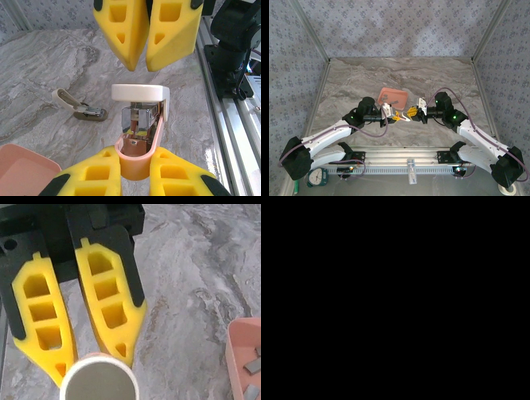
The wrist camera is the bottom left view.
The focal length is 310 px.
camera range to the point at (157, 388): 13.5 inches
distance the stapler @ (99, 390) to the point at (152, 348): 11.2 inches
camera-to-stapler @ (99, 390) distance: 4.0 inches
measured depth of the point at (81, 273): 5.5 inches
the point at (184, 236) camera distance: 22.6 inches
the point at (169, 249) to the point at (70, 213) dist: 16.2 inches
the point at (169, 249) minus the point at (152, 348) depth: 6.3 inches
